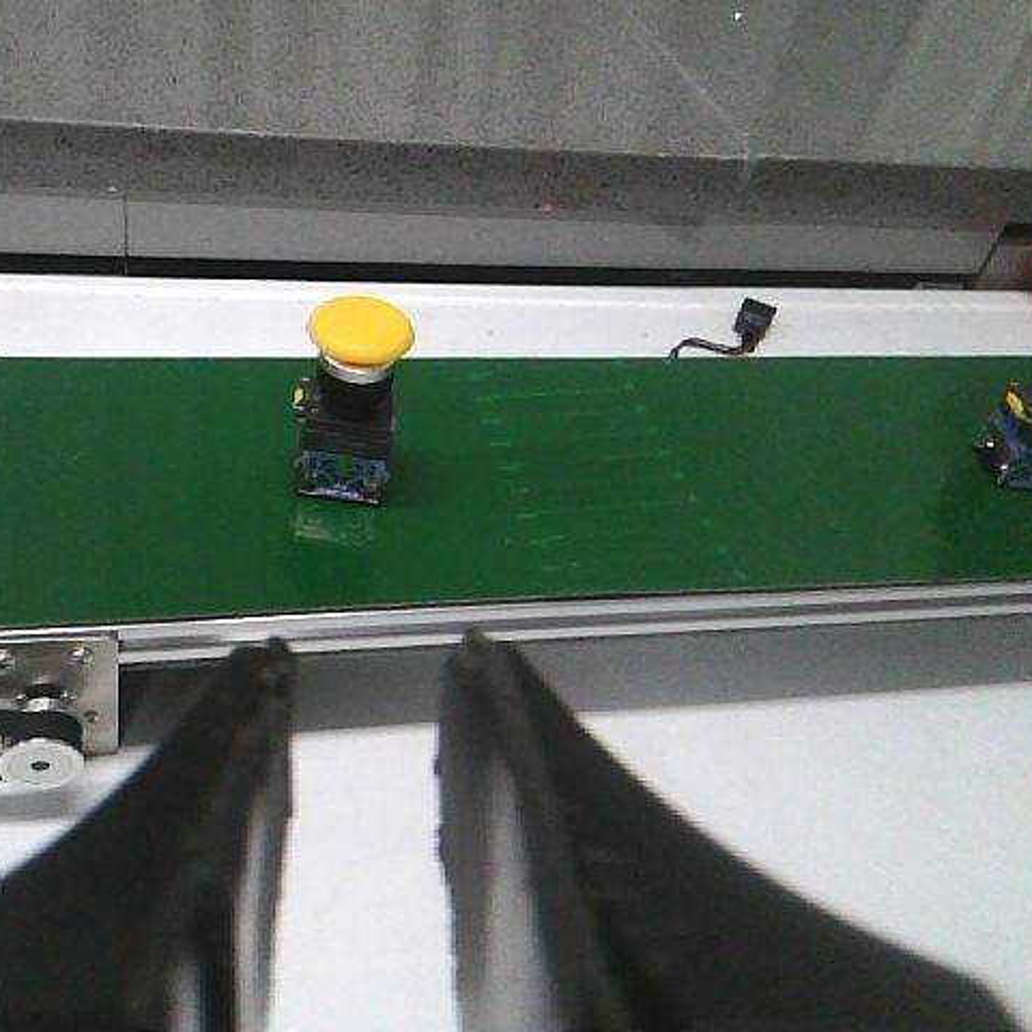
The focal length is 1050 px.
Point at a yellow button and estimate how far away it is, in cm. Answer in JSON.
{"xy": [357, 332], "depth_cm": 37.7}
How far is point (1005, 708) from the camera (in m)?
0.467
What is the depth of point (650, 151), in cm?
63.0
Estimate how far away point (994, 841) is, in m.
0.416
